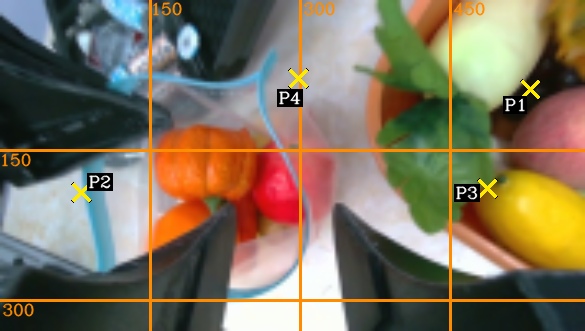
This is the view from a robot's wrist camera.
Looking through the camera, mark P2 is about 49.5 centimetres away.
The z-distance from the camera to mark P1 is 23.4 centimetres.
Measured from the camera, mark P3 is 20.4 centimetres away.
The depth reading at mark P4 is 38.3 centimetres.
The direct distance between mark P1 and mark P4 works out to 24.0 centimetres.
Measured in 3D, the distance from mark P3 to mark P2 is 56.9 centimetres.
